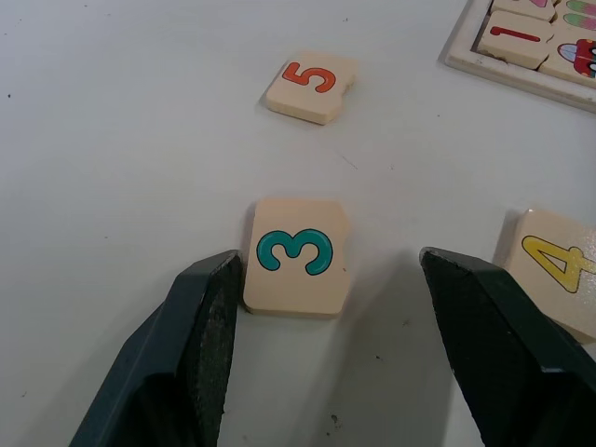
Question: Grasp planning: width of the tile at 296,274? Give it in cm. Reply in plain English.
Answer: Width-wise, the tile at 296,274 comes in at 2.6cm.

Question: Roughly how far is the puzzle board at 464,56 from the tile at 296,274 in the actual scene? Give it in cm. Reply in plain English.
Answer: From the puzzle board at 464,56 to the tile at 296,274 it is 12.6cm.

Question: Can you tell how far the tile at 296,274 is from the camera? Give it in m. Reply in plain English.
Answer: The camera sees the tile at 296,274 at a depth of 0.099m.

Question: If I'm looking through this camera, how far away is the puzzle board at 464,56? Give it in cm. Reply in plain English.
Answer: The puzzle board at 464,56 has a depth from the camera of 15.7cm.

